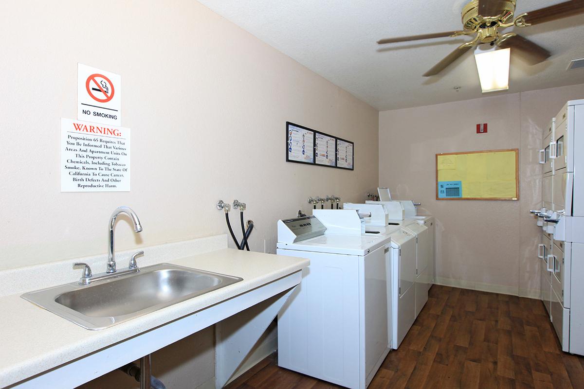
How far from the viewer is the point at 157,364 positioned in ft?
5.58

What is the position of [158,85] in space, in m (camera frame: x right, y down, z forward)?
(-0.69, -0.57, 1.72)

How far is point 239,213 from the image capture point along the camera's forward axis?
224 cm

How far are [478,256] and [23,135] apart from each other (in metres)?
4.38

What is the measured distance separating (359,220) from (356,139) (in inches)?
65.6

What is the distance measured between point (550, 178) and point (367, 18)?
234cm

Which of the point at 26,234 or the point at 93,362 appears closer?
the point at 93,362

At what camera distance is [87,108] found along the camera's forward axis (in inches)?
56.4

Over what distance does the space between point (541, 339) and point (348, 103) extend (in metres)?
2.81

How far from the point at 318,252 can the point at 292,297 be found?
382 mm

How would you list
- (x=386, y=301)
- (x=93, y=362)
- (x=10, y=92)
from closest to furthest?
(x=93, y=362) → (x=10, y=92) → (x=386, y=301)

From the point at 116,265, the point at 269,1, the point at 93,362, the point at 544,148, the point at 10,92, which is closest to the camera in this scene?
the point at 93,362

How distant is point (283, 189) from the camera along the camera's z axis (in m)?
2.67

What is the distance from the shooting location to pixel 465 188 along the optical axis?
4055 mm

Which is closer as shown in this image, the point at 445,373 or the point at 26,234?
the point at 26,234

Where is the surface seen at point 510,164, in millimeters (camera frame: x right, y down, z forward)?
(2511, -344, 3793)

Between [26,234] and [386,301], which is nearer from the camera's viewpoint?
[26,234]

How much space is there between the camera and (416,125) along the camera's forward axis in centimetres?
438

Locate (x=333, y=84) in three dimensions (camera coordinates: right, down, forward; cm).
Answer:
(43, -113, 340)

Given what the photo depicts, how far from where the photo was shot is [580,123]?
7.57 ft

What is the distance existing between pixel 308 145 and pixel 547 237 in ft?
8.17

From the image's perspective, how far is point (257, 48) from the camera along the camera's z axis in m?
2.39

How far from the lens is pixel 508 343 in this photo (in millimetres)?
2641
